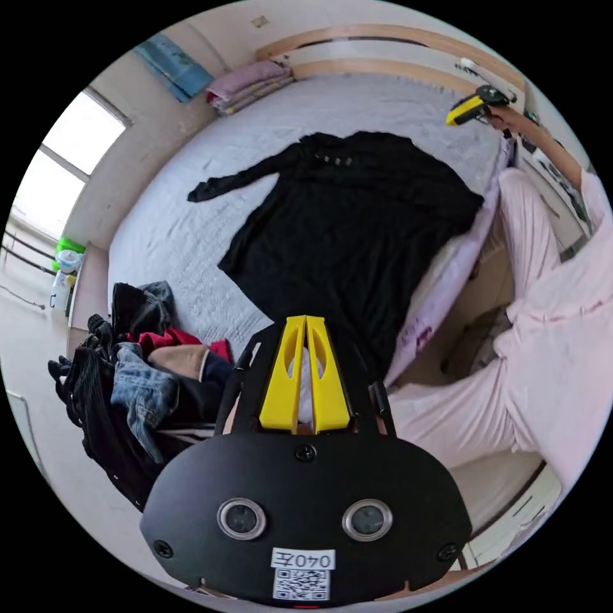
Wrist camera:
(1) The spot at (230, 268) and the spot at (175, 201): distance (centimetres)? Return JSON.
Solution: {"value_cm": 74.0}
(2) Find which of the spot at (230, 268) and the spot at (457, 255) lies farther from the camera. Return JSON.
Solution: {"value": "spot at (230, 268)"}
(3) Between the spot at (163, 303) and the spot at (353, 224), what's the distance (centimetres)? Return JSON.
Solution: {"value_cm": 55.8}
